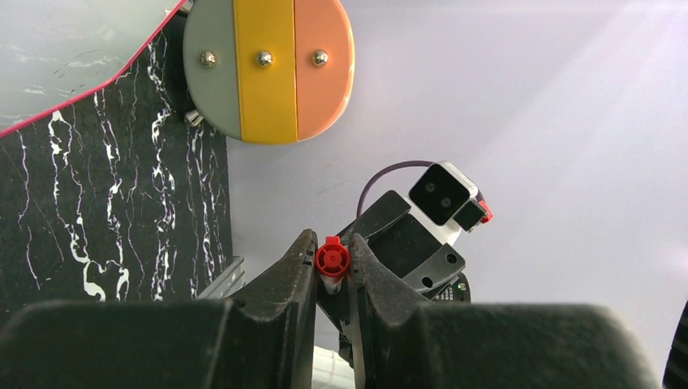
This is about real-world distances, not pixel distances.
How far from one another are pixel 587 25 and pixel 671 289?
55.6 cm

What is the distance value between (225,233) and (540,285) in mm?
657

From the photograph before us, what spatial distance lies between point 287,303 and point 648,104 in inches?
32.81

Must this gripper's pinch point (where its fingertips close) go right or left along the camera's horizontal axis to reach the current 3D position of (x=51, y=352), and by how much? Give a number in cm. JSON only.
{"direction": "left", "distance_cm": 2.4}

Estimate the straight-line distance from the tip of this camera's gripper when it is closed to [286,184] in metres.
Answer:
0.59

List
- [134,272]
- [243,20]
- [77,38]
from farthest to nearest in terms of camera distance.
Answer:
[243,20]
[134,272]
[77,38]

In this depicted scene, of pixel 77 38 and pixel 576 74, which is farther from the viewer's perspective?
pixel 576 74

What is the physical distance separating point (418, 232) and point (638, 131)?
25.39 inches

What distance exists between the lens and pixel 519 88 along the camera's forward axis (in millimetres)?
662

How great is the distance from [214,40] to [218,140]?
0.22 m

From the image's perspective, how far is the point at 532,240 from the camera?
0.71m

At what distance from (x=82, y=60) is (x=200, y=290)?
0.44 m

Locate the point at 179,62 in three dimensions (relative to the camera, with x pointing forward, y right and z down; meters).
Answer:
(0.506, -0.230, -0.197)

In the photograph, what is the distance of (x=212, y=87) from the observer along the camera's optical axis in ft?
1.59

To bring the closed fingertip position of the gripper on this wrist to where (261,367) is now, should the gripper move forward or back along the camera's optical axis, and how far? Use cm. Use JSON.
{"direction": "back", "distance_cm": 9.8}

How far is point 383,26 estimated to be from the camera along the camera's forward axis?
2.181 ft

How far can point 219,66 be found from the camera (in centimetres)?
47.6

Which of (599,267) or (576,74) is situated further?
(599,267)

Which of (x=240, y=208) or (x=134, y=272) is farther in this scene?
(x=240, y=208)

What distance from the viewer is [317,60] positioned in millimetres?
465

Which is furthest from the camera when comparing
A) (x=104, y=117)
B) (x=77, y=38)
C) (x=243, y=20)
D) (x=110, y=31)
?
(x=243, y=20)

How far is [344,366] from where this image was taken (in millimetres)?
496

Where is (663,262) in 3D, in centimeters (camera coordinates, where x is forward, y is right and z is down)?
(69.7, 65.5, 13.1)

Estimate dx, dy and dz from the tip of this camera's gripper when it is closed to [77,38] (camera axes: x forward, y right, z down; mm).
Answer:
(50, -148, -110)

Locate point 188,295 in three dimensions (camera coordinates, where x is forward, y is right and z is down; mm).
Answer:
(540, -230, 151)

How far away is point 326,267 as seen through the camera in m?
0.12

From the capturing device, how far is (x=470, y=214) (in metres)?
0.28
